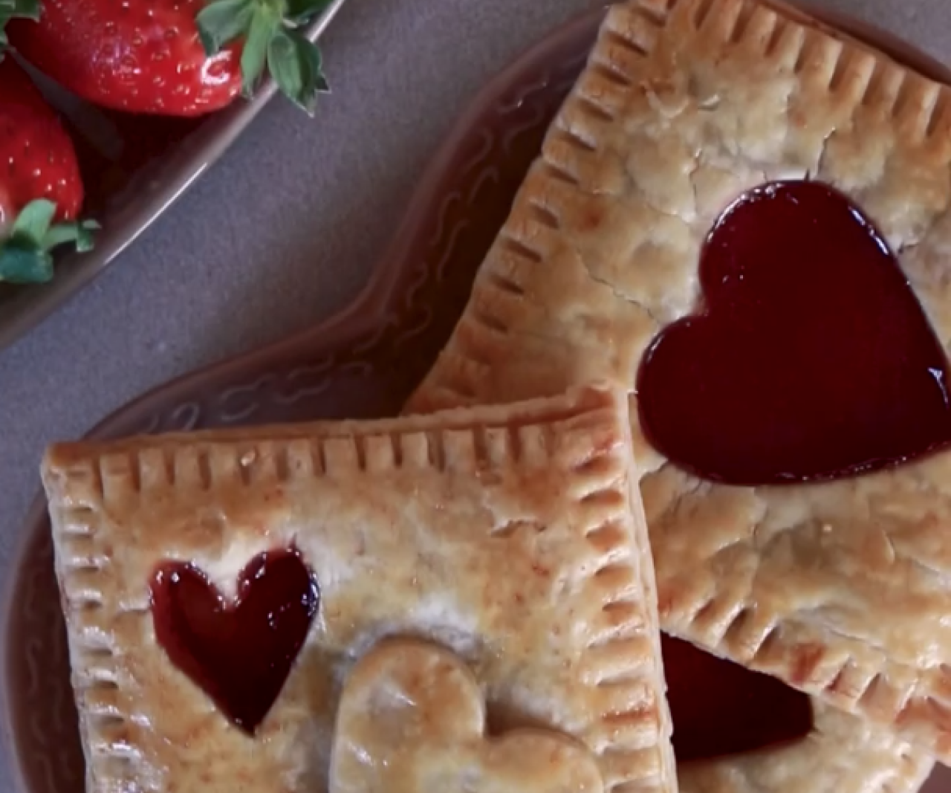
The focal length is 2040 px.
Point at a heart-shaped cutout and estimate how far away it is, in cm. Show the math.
Pixel: (237, 629)
Edges: (170, 658), (319, 593)
Span in pixels = √((319 − 170)² + (658 − 593)²) = 163 px
Actual span ≈ 2.5 cm
Distance = focal length × actual span ÷ span in pixels = 2040 × 2.5 ÷ 163 = 31.3 cm
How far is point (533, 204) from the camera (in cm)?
33.9
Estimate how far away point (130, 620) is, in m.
0.32
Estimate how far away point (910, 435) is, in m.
0.33
